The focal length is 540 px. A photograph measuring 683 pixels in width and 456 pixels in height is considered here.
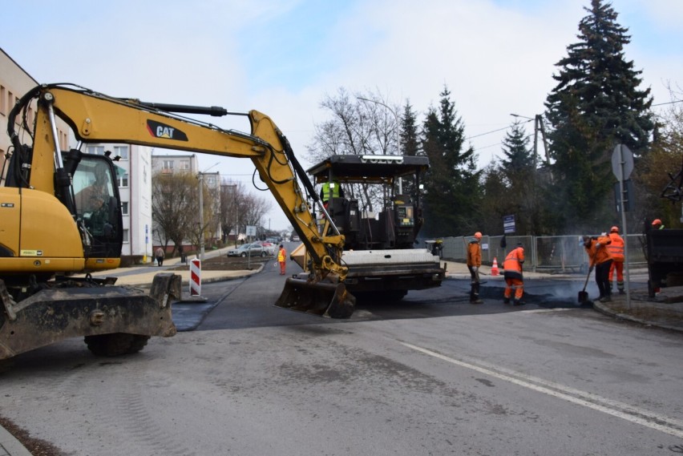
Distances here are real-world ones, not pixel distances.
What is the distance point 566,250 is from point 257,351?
64.3 feet

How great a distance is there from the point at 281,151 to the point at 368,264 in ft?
9.44

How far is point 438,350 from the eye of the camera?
7438 millimetres

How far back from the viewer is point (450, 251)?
33531 millimetres

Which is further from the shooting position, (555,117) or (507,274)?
(555,117)

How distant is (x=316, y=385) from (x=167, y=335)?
7.91ft

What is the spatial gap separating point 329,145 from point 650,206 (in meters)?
20.1

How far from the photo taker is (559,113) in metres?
30.5

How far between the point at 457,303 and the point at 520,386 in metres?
7.49

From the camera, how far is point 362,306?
12.5 m

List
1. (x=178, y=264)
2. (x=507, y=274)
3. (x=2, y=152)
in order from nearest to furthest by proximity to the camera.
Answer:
(x=507, y=274) < (x=2, y=152) < (x=178, y=264)

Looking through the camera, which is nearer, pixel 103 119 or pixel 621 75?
pixel 103 119

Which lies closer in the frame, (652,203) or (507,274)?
(507,274)

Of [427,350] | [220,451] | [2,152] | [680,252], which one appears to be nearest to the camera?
[220,451]

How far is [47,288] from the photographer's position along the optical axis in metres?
6.41

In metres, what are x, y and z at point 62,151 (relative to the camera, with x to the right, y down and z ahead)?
(-3.73, -1.02, 7.28)

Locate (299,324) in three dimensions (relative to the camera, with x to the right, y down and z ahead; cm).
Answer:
(-77, 177, 993)

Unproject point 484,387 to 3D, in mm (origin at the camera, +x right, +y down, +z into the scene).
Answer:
(1469, 1638, 5586)

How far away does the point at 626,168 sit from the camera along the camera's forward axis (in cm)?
1089

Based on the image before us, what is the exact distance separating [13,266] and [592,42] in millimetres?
38410

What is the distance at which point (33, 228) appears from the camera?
6.26 meters

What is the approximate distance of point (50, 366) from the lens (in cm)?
678

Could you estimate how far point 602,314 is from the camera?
432 inches
